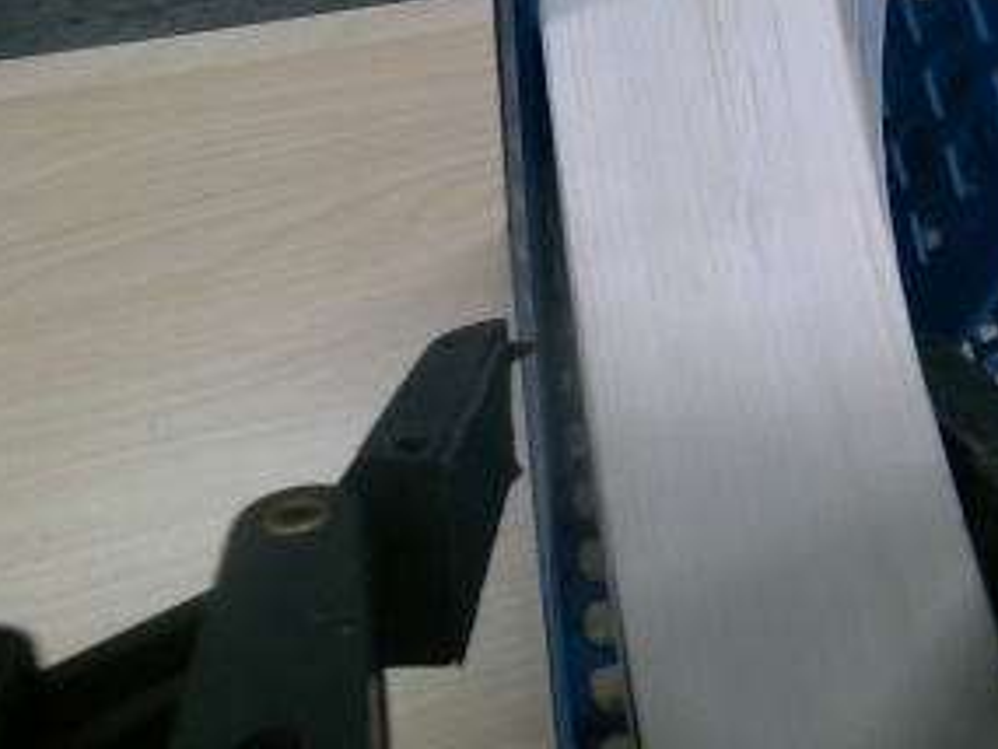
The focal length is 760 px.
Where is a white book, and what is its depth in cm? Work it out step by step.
Pixel: (744, 344)
Edge pixels: (584, 364), (901, 307)
Apparent span = sqrt((901 - 584)^2 + (364 - 307)^2) = 322 px
Real span: about 3.4 cm
Depth = focal length * real span / apparent span = 760 * 3.4 / 322 = 8.0 cm
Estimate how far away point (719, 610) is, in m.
0.074
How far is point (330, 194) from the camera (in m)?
0.333
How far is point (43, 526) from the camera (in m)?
0.281
